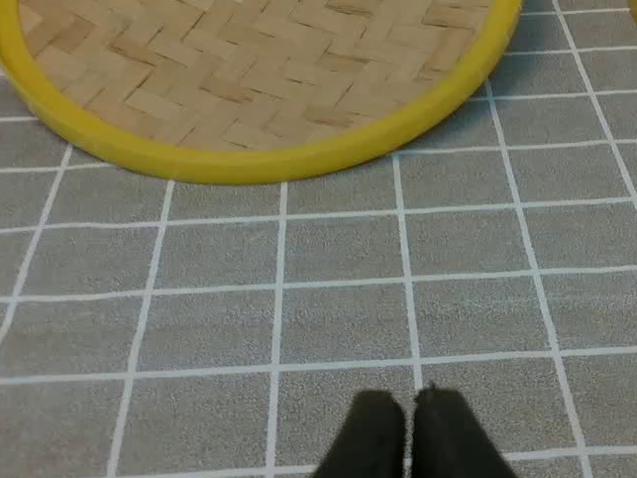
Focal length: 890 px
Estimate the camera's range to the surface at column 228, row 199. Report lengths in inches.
14.3 inches.
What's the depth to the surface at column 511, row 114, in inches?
15.7 inches.
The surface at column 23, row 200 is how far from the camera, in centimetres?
37.0 centimetres.
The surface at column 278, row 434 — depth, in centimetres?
27.7 centimetres.
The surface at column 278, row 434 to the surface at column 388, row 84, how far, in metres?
0.180 metres.
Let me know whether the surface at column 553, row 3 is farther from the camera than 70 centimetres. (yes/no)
No.
